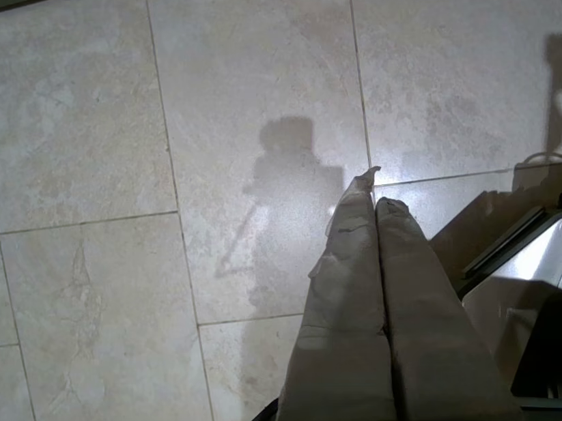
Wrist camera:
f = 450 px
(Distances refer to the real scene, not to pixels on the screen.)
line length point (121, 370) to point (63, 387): 13.2 centimeters
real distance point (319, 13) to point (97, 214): 56.0 centimeters
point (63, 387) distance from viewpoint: 94.3 centimeters
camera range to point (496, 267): 51.2 centimeters
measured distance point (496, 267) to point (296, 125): 44.0 centimeters
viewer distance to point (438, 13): 74.7 centimeters
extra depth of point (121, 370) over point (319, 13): 13.1 centimeters
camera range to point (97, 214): 90.3 centimeters
